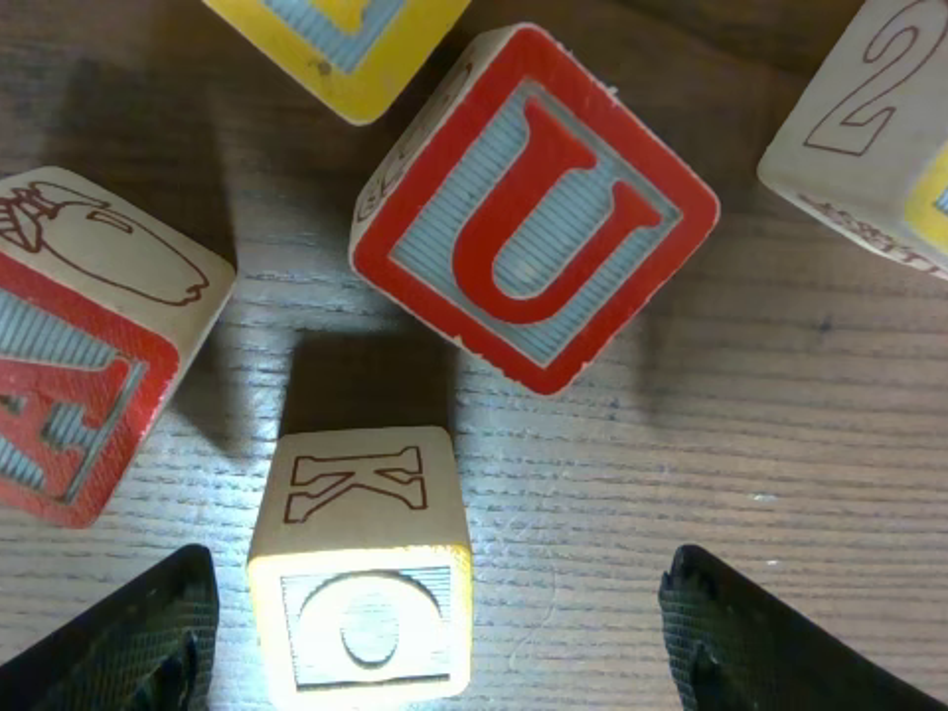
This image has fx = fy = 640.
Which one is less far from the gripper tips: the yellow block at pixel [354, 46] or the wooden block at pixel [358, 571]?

Comparing the yellow block at pixel [354, 46] with the wooden block at pixel [358, 571], the fingertips are nearer to the wooden block.

